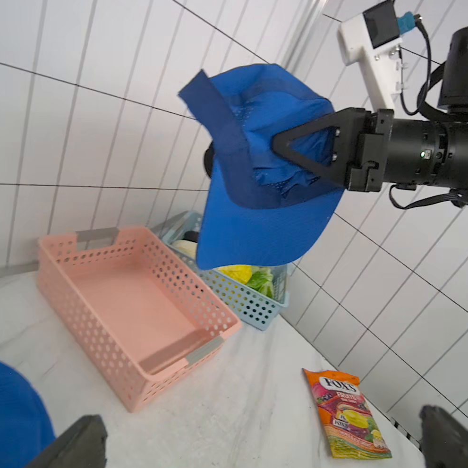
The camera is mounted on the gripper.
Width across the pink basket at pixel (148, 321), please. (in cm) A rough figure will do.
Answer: Close to 21 centimeters.
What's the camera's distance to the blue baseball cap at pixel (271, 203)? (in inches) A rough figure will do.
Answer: It's about 12 inches away.
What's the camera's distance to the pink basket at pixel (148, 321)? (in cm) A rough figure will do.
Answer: 57 centimeters.
